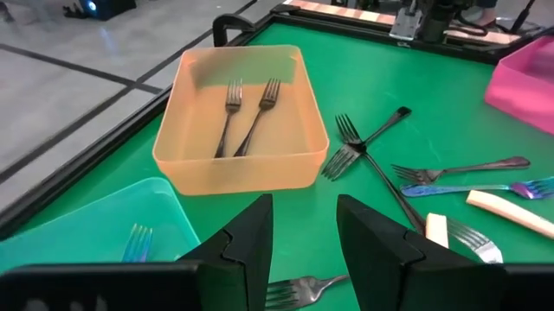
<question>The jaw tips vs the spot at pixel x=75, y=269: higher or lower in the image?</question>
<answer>higher</answer>
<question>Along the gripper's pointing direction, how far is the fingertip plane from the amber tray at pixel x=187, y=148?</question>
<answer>approx. 27.1 centimeters</answer>
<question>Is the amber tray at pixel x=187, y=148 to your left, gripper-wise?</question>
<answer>yep</answer>
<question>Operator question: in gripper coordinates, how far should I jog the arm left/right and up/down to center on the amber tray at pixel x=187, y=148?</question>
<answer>left: 13.9 centimeters, down: 6.4 centimeters</answer>
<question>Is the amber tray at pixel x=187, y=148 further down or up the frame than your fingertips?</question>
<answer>up</answer>
